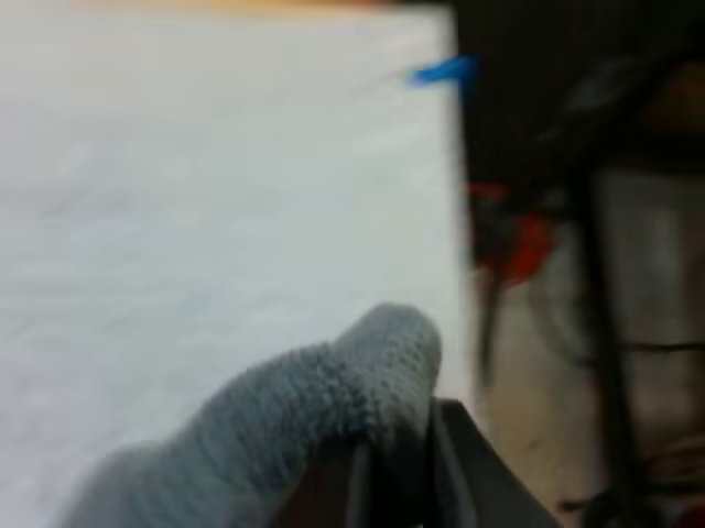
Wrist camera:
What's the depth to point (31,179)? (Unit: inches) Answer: roughly 18.7 in
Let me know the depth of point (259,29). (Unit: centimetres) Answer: roughly 57.4 cm
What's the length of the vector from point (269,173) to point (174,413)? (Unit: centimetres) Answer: roughly 19.6 cm
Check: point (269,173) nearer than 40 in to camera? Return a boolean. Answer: true
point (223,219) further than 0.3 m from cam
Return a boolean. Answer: true
